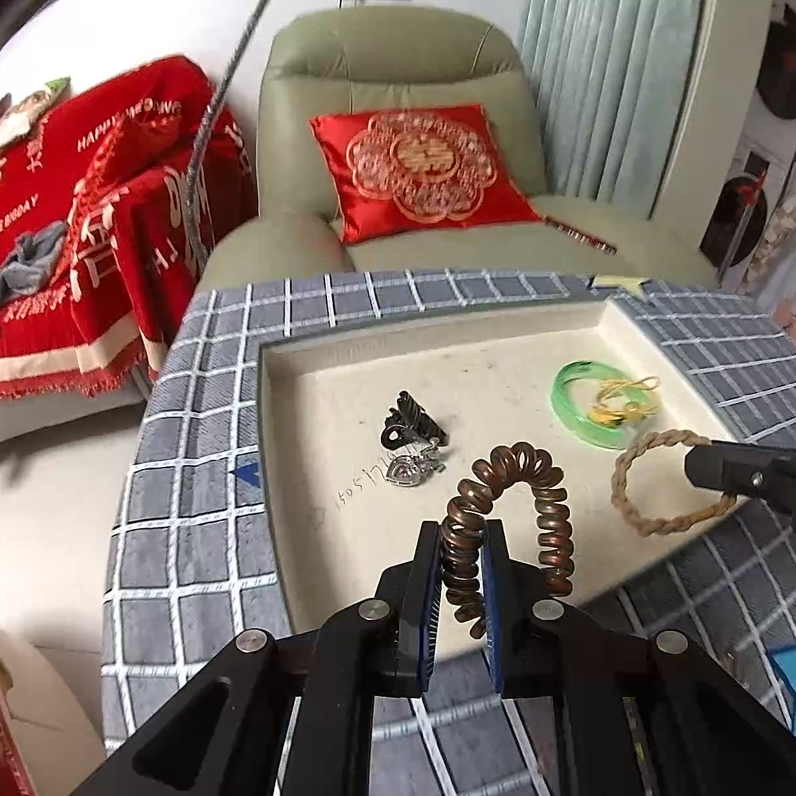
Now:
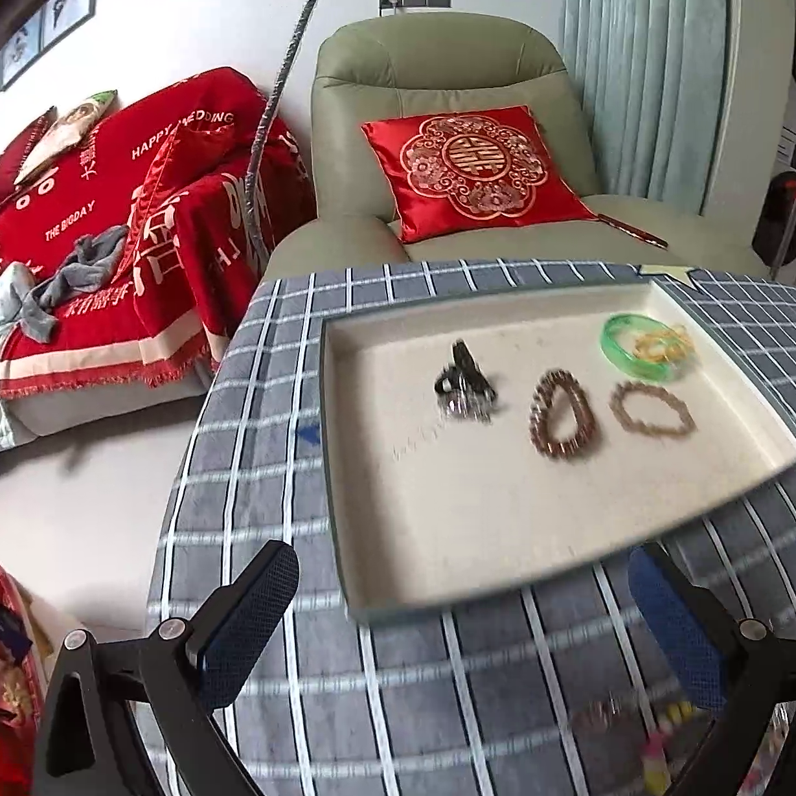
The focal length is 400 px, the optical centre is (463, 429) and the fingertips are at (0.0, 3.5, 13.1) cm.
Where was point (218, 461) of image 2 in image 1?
[157, 504]
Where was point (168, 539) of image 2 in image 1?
[114, 593]
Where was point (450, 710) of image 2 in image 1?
[420, 762]
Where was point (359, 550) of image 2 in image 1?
[311, 609]
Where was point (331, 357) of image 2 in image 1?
[269, 385]
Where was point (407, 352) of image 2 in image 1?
[350, 377]
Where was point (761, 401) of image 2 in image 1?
[717, 424]
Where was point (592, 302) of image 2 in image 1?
[544, 323]
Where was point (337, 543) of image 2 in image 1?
[287, 601]
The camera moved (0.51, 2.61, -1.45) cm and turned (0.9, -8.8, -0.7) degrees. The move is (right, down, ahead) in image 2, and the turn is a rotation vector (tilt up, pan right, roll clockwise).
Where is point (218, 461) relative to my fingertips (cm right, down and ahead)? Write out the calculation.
Same point in image 1: (157, 504)
Lens distortion: too large to triangulate
Estimated depth ~ 22.4 cm
Right of the camera ~ -15.8 cm
Down from the camera ~ 2.1 cm
Offset = (right, down, depth) - fingertips = (-15.8, 2.1, 22.4) - (0.0, 3.5, 13.1) = (-15.8, -1.4, 9.3) cm
Would closing now pinch that exact spot? no
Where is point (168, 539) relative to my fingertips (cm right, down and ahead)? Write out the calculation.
Same point in image 1: (114, 593)
Lens distortion: too large to triangulate
Estimated depth ~ 18.4 cm
Right of the camera ~ -17.5 cm
Down from the camera ~ 6.5 cm
Offset = (right, down, depth) - fingertips = (-17.5, 6.5, 18.4) - (0.0, 3.5, 13.1) = (-17.5, 3.0, 5.3) cm
Would closing now pinch that exact spot? no
